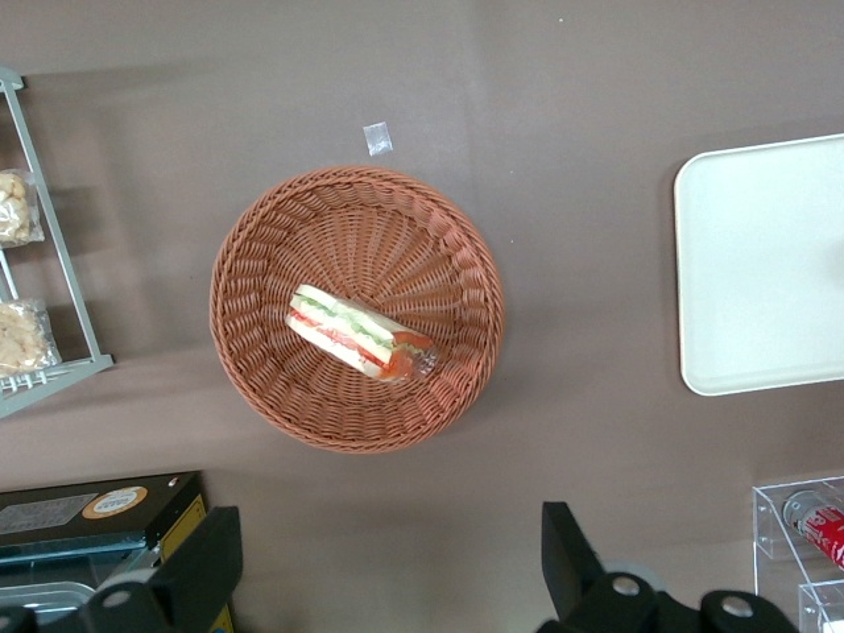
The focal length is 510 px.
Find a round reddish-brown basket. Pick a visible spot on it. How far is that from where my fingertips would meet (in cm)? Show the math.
Where the fingertips would meet: pixel (387, 488), depth ≈ 16.3 cm
Round reddish-brown basket: pixel (371, 236), depth ≈ 53.6 cm
Forward = object depth - fingertip depth = 53.6 - 16.3 = 37.3 cm
Right of the fingertips ≈ -4.5 cm
Down from the fingertips ≈ -14.4 cm
Distance = sqrt(forward^2 + right^2 + down^2) = sqrt(37.3^2 + (-4.5)^2 + (-14.4)^2) = 40.2 cm
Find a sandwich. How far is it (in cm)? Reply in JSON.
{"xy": [373, 343], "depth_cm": 45.5}
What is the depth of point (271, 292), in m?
0.55
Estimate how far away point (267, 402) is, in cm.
53.8
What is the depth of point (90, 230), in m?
0.56
